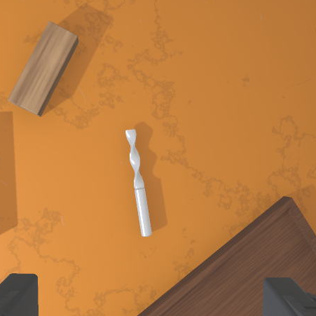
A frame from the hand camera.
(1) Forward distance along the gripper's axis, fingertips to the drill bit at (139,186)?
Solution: 19.6 centimeters
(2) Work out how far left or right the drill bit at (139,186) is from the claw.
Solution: 1.2 centimeters left
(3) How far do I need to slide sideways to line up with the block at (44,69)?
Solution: 9.8 centimeters left
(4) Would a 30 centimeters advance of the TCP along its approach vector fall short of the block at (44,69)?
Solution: No
